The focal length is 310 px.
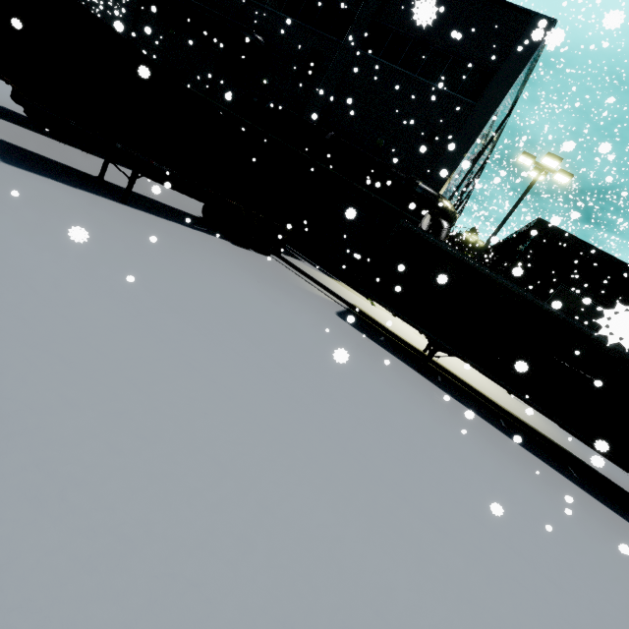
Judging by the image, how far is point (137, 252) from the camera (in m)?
6.63

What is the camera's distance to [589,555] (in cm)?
592

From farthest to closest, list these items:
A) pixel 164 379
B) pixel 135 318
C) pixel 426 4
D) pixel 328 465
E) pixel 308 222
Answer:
pixel 308 222
pixel 135 318
pixel 328 465
pixel 164 379
pixel 426 4

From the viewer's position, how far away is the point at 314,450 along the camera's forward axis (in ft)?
13.6

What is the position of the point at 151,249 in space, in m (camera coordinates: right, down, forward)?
(-3.73, -1.50, 7.21)

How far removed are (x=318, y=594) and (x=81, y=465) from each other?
86.0 inches

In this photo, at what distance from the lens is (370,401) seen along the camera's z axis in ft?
21.4

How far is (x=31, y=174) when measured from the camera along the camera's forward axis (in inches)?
282

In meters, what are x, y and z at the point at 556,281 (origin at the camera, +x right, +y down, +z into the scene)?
(18.13, -2.46, 23.53)

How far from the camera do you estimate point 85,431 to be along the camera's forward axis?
2.71m

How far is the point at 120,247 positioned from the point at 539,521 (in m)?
9.80

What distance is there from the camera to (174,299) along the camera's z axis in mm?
5703

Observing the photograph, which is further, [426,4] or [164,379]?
[164,379]

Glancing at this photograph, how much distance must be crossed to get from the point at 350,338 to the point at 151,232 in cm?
631

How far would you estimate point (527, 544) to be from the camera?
5.05 metres

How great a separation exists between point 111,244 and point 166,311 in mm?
2348

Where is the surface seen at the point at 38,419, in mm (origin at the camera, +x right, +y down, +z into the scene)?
(-2258, 857, 2576)

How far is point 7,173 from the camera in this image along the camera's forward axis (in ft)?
21.3

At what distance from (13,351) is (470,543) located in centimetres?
582

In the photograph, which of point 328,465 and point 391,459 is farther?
point 391,459

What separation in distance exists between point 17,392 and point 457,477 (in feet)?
21.0

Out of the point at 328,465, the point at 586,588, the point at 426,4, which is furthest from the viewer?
the point at 586,588

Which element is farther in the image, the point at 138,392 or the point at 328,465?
the point at 328,465
